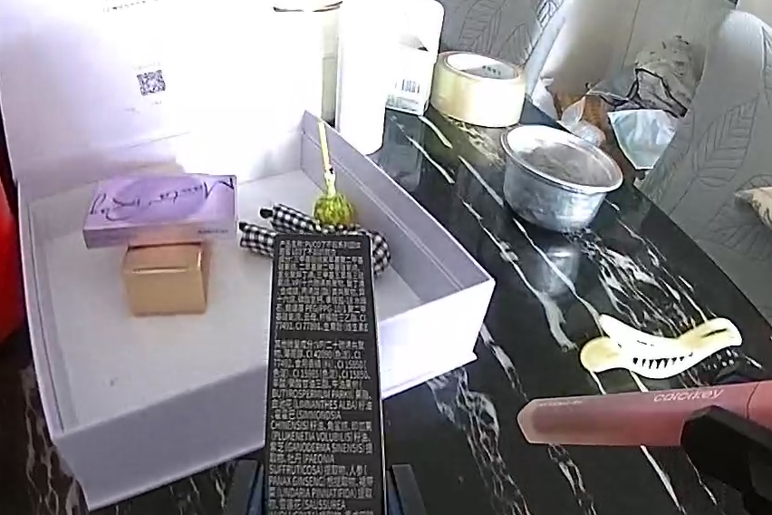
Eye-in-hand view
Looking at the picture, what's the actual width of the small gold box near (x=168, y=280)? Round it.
5 cm

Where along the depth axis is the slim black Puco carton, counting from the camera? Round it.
11 cm

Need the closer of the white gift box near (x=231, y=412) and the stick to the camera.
The white gift box

